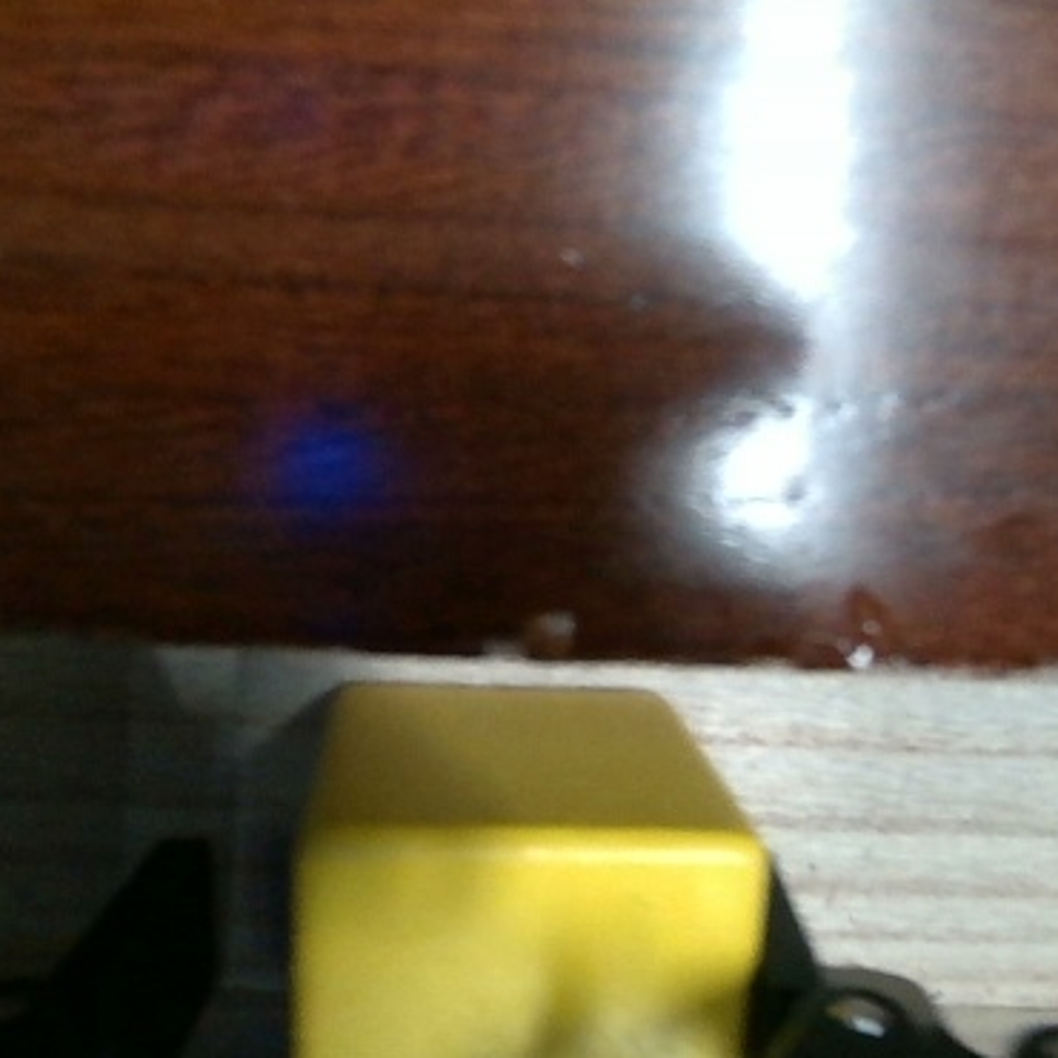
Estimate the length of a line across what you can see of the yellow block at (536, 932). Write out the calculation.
Actual size ≈ 4.8 cm
Edges: (295, 927), (758, 937)
Size in pixels = √((758 - 295)² + (937 - 927)²) = 463 px
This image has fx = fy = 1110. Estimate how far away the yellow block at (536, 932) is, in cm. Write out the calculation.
Depth = focal length × actual size / size in pixels = 1110 × 4.8 / 463 = 11.5 cm
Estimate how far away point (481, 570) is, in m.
0.069
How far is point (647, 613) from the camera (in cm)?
7.0
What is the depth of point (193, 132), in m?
0.065
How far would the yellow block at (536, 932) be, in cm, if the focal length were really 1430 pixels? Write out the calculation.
Depth = focal length × actual size / size in pixels = 1430 × 4.8 / 463 = 14.8 cm
